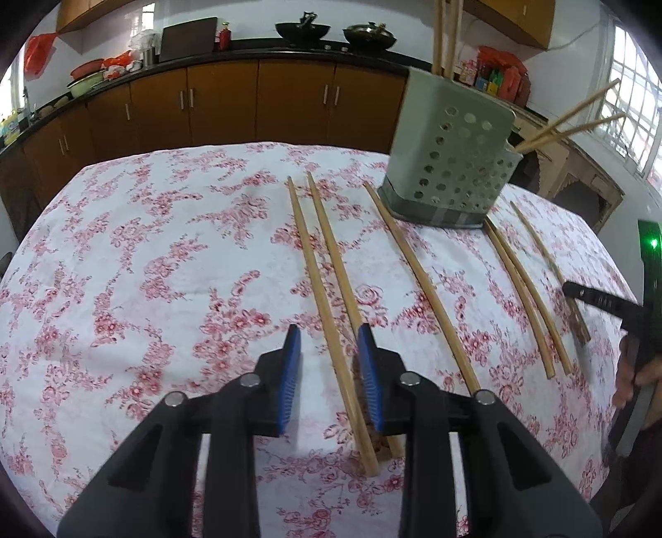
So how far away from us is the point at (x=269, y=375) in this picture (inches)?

Around 3.4 in

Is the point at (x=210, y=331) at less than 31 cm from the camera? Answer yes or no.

Yes

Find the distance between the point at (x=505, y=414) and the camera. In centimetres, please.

Around 5.7 cm

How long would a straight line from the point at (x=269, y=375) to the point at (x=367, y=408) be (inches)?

Around 2.7 in

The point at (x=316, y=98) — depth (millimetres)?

Around 1087 mm

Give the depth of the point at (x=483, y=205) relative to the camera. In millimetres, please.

Around 236 mm

